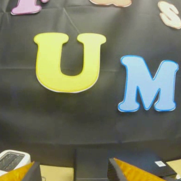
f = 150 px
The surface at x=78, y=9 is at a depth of 70cm.
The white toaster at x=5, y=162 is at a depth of 43cm.
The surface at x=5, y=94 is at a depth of 65cm.
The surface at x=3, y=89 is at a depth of 64cm.
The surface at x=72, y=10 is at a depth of 70cm.
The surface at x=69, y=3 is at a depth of 70cm.
